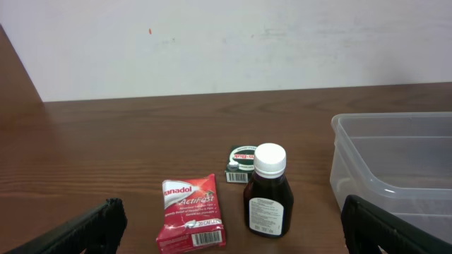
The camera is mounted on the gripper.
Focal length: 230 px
1. Zoomed in at the top of this image and scrolling down, which of the white cap @ (269, 152) or the red Panadol pack comes into view first?
the white cap
2. If the gripper drifted off the red Panadol pack and ended up over the white cap @ (269, 152), which way did it drift, right or left?
right
3. Facing the lens head-on, would the container @ (391, 169) be off to your left or right?
left
4. Would the right arm have the shorter reach to the container @ (391, 169), if arms stood at the photo's left and right edges?
yes
